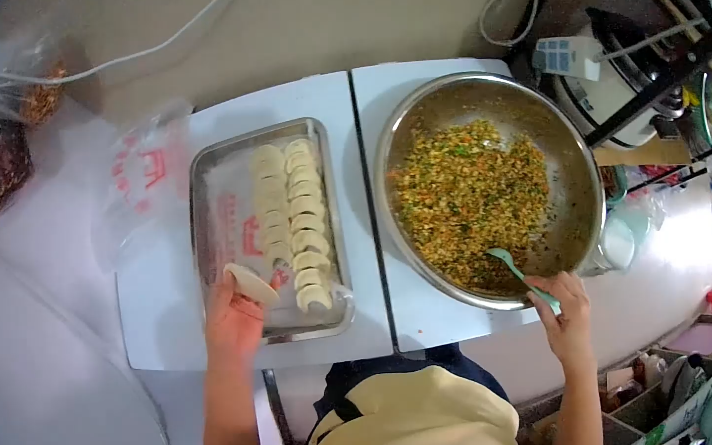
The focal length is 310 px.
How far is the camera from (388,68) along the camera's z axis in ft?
1.758

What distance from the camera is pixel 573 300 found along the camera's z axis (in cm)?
27.5

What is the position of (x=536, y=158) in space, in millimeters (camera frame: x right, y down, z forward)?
(314, -119, 460)

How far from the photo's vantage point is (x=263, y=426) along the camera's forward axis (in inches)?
41.66

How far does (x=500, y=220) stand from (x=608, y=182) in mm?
770

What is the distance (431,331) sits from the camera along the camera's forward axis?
17.59 inches

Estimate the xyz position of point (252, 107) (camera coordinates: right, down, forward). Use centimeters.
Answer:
(-21.0, -23.3, 55.7)

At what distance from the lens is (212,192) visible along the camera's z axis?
517 millimetres

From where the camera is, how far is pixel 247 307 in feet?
1.105

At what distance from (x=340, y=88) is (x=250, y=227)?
1.019 feet

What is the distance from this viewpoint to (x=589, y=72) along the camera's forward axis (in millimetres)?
325

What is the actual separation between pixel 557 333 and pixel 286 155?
0.489m

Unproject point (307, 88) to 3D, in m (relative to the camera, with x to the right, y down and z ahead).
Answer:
(-0.099, -0.266, 0.557)

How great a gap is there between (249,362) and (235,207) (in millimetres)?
290

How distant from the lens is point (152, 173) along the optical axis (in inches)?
20.39

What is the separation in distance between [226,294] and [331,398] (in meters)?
0.238

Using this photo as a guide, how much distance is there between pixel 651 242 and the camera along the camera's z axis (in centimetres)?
118.3
